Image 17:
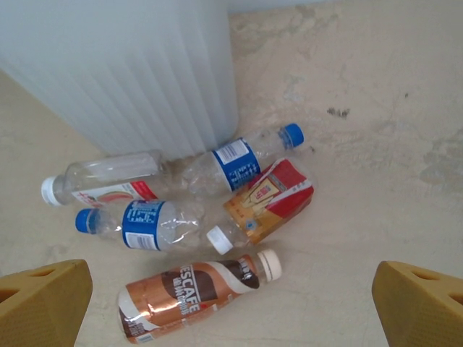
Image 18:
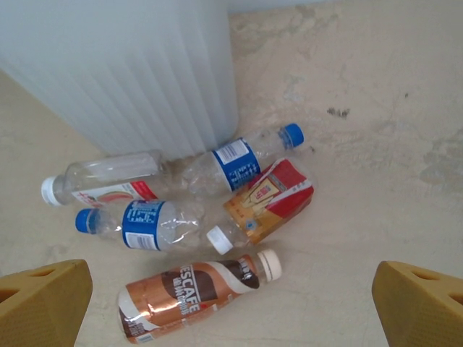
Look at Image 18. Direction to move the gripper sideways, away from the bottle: right.
